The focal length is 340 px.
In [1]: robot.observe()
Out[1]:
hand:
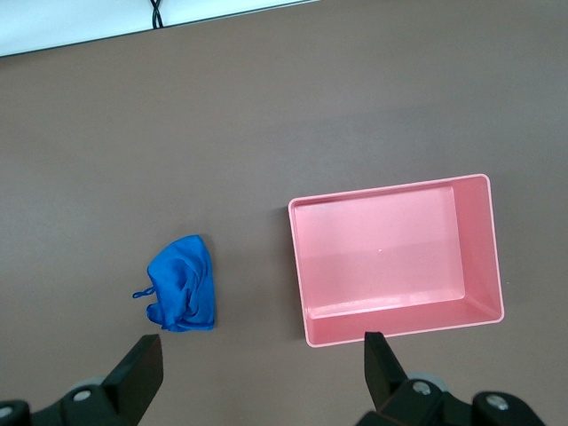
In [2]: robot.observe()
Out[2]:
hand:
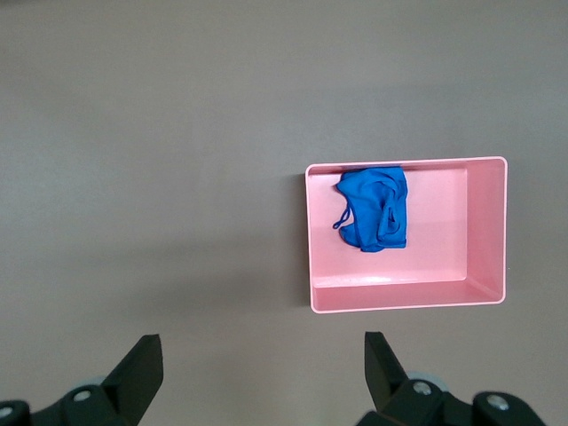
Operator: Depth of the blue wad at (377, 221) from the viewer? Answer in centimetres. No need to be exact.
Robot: The depth is 62 cm.
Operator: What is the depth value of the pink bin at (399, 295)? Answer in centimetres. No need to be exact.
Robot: I'd estimate 62 cm.
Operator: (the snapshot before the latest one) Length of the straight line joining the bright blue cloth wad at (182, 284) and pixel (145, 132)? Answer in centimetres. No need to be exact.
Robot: roughly 29 cm
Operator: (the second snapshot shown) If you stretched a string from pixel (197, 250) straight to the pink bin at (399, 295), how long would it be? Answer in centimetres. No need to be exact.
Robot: I get 38 cm.
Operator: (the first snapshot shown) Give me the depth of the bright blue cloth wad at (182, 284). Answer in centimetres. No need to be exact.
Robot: 62 cm.
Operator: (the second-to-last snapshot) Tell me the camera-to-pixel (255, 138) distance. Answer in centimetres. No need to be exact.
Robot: 64 cm, roughly.
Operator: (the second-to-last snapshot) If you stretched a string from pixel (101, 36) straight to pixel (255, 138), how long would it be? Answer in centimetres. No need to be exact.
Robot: Roughly 34 cm in a straight line.
